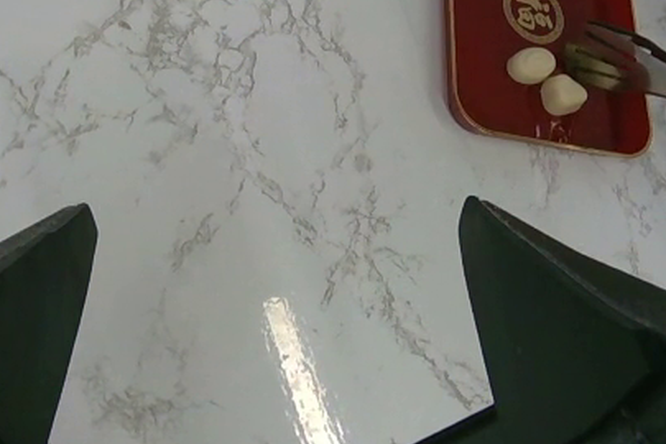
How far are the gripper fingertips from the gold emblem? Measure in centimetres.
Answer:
That's about 42.7 centimeters.
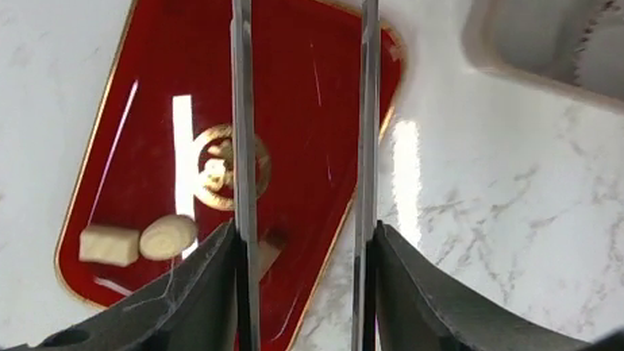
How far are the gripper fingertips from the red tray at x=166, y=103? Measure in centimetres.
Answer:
That's about 22.0 centimeters.
